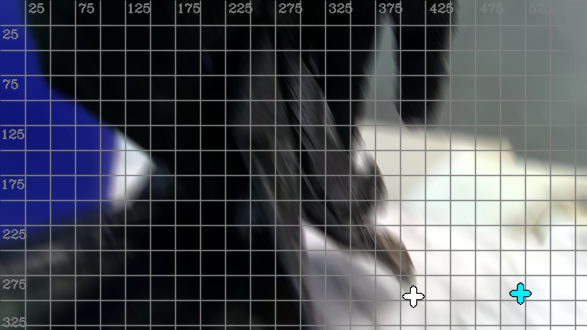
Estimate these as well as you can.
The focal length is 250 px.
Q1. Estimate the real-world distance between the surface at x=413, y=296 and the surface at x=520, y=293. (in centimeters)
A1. 9.0cm

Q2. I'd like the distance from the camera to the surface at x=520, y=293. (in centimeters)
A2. 18.1cm

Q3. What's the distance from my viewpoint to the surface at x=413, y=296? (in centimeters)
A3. 16.3cm

